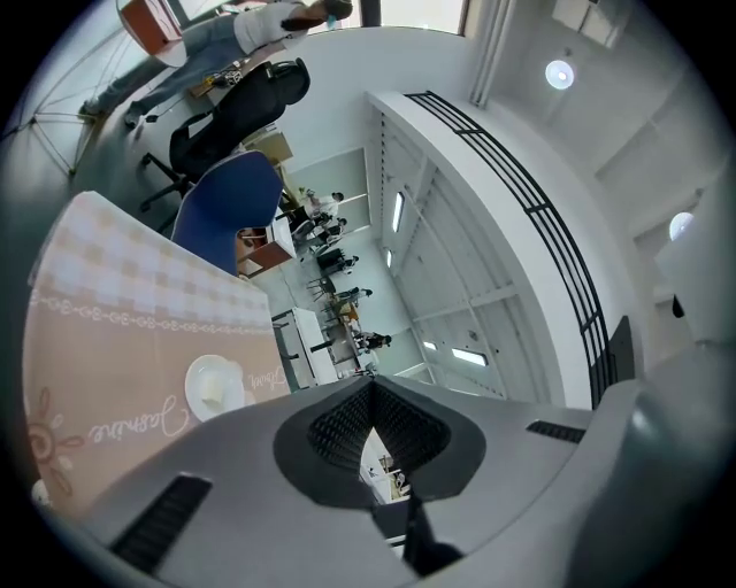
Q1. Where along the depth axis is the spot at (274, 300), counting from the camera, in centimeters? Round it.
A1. 222 cm.

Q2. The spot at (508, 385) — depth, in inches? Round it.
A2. 82 in.

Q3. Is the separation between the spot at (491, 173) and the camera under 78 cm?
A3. Nope.

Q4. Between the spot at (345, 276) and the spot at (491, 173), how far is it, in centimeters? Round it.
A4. 376 cm.

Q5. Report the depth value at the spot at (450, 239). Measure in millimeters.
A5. 2462 mm.

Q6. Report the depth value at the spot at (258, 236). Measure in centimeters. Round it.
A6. 162 cm.

